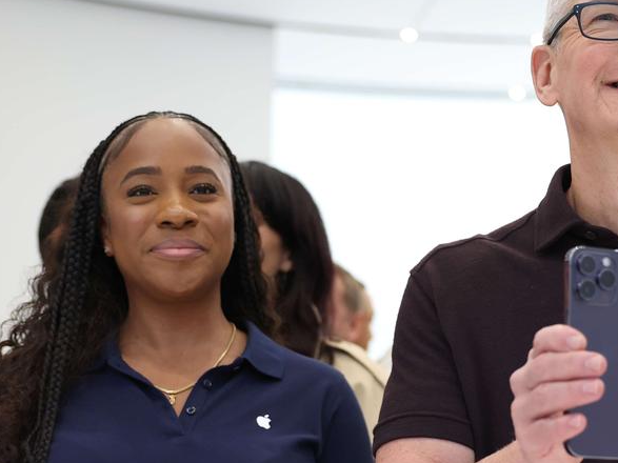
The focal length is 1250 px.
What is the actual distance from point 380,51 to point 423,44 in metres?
0.37

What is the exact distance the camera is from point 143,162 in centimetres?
234

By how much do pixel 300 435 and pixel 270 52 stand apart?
7.43 meters

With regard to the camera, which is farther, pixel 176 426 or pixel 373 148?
pixel 373 148

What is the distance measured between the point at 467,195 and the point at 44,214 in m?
7.53

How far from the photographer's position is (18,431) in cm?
215

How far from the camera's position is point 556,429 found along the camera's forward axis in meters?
1.24

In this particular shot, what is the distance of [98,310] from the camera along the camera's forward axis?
7.86 feet

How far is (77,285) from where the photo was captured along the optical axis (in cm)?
239

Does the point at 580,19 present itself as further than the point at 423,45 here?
No

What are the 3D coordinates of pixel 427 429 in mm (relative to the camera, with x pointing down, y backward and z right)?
(251, -1575, 150)

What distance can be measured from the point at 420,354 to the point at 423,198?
9.13 m

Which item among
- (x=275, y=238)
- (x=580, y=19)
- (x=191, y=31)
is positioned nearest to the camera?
(x=580, y=19)

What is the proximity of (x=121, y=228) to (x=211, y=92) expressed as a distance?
702 centimetres

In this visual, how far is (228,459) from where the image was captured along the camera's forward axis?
2.09 metres

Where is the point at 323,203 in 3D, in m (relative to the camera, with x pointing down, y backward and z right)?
(-0.23, -10.51, 0.13)

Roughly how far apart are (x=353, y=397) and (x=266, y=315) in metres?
0.28

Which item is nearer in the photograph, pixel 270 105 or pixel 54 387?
pixel 54 387

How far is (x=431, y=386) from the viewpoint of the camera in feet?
5.27

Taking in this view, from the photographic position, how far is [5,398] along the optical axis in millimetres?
2223

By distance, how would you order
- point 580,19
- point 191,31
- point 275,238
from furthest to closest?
point 191,31 > point 275,238 > point 580,19

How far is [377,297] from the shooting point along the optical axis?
10.7m

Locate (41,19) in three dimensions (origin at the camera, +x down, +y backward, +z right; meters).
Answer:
(-1.43, -8.78, -1.79)
